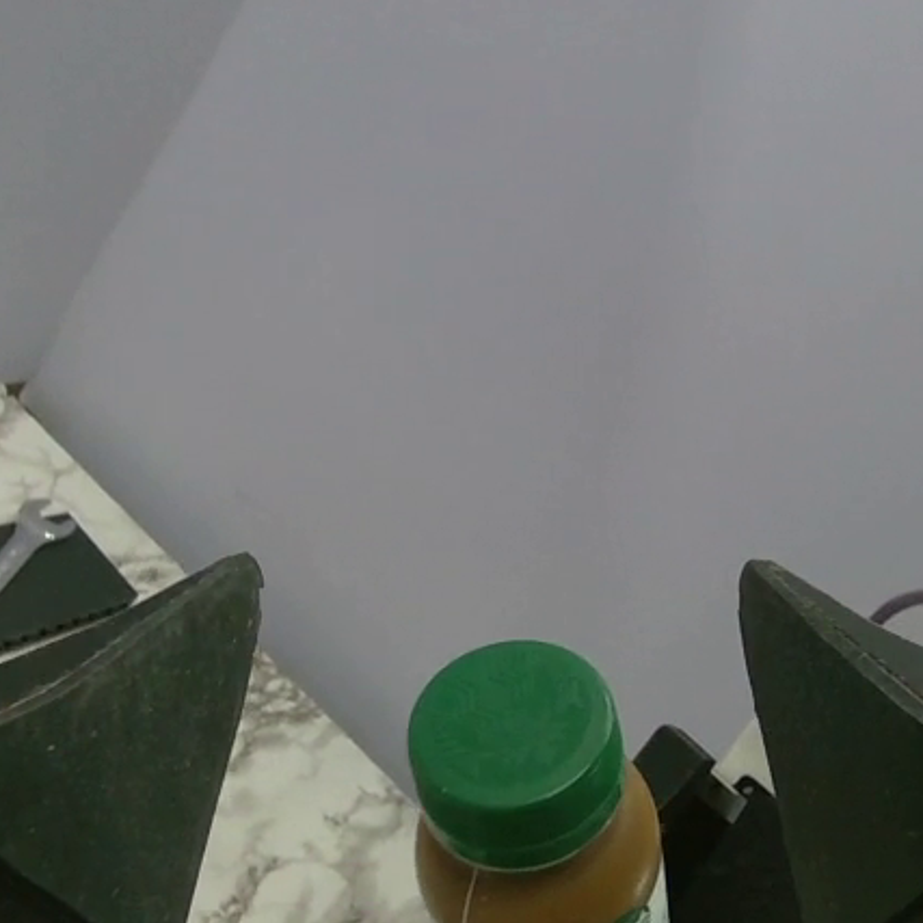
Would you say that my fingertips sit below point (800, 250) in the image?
Yes.

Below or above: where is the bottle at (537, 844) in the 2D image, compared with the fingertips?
The bottle at (537, 844) appears below the fingertips in the 2D image.

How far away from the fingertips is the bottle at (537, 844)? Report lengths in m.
I'd put it at 0.046 m.

